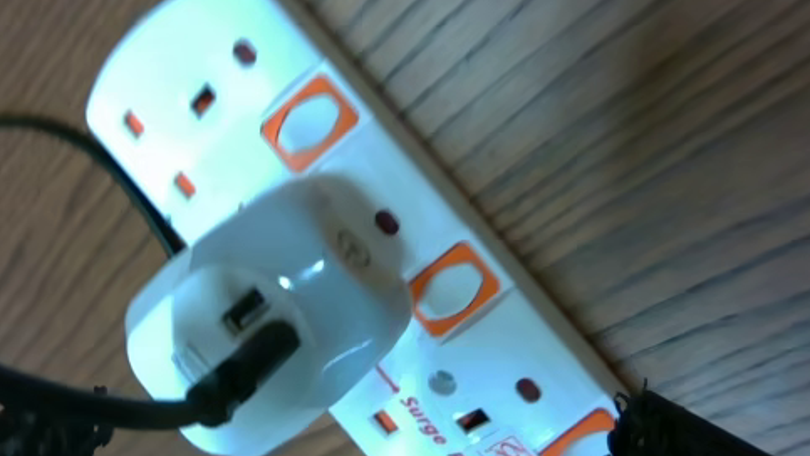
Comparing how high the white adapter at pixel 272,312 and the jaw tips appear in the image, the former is higher.
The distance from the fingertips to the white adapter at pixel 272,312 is 0.03 meters.
